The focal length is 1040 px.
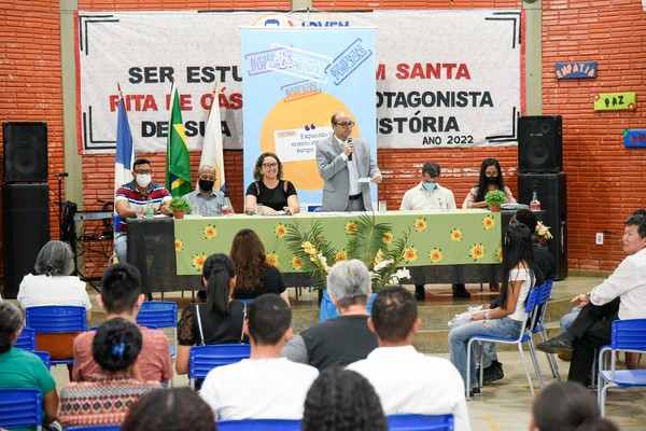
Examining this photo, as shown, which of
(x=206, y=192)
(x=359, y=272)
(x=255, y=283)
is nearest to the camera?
(x=359, y=272)

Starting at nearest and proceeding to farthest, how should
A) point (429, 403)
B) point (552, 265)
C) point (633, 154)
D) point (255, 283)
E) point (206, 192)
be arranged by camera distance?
point (429, 403) → point (255, 283) → point (552, 265) → point (206, 192) → point (633, 154)

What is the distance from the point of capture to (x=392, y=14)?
436 inches

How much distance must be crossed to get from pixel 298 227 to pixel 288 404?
4654 millimetres

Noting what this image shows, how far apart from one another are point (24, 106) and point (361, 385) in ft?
29.2

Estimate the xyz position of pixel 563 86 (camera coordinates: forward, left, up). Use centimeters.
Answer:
(1116, -260, 139)

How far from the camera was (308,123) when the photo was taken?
10445 millimetres

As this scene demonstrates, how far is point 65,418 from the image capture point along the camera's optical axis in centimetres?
371

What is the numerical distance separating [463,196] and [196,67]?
125 inches

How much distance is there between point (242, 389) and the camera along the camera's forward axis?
352 centimetres

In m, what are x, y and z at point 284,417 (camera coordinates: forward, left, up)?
(3.55, 0.13, -0.69)

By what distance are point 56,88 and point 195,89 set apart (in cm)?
143

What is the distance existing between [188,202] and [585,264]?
4603mm

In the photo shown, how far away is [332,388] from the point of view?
243cm

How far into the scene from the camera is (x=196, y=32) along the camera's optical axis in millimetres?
10906

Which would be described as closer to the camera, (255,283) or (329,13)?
(255,283)

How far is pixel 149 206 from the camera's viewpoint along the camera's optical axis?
27.3 ft

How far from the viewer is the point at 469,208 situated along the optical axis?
918 cm

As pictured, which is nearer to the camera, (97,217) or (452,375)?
(452,375)

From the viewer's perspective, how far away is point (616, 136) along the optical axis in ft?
35.9

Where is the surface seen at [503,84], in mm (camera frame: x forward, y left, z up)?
(11234, -1957, 1420)

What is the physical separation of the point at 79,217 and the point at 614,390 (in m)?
5.53

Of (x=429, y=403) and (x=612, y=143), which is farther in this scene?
(x=612, y=143)
